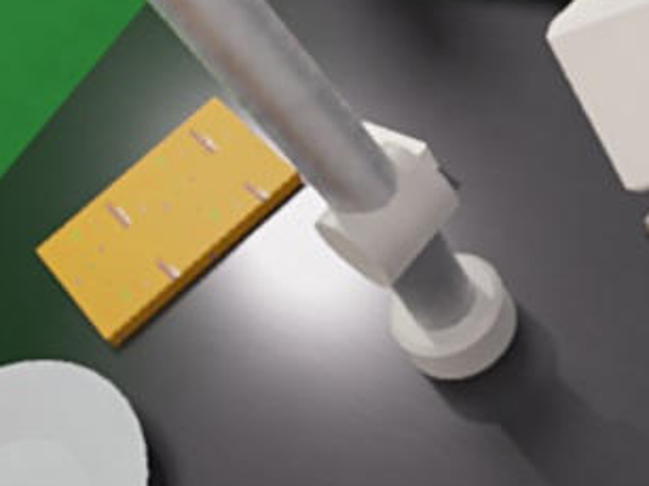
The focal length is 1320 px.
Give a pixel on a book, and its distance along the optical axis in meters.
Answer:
(168, 218), 0.942 meters

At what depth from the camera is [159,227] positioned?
3.085ft

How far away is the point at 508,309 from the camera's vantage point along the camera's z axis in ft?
2.512

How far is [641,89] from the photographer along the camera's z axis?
38.3 centimetres

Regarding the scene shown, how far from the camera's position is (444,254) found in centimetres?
72.1

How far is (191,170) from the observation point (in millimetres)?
960

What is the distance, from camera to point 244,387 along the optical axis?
2.755 feet

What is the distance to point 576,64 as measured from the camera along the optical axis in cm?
39.2
